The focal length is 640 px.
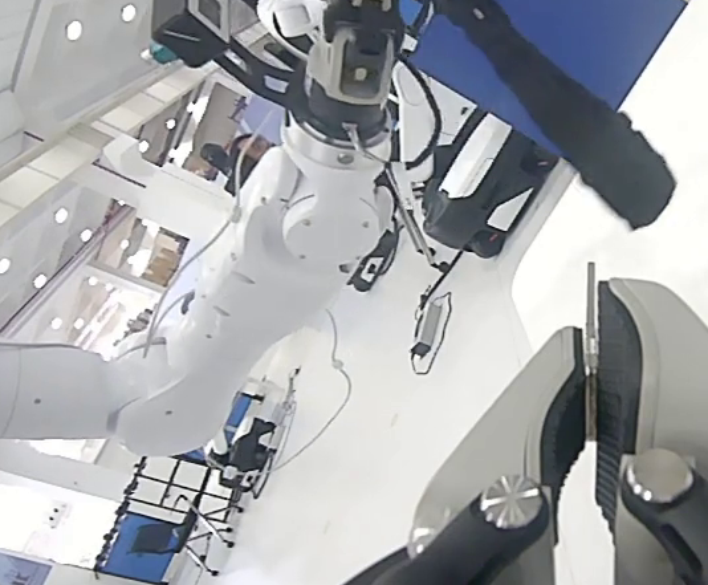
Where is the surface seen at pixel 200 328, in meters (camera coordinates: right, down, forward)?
(-0.126, 0.030, 0.609)

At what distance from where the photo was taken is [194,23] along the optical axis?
0.43 metres

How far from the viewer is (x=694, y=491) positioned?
74mm

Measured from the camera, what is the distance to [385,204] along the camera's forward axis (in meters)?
0.54

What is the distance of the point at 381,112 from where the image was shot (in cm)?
48.6

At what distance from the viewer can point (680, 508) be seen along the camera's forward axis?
7.2cm

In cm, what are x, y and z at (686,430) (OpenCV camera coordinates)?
(4.9, 2.1, 8.6)

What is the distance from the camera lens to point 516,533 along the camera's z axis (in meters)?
0.08

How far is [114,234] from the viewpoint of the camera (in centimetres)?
647.2

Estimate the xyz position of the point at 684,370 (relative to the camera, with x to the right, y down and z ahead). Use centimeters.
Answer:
(5.2, 1.2, 9.2)

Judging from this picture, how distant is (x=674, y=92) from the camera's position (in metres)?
0.63

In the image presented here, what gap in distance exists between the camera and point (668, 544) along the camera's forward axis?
0.232 ft
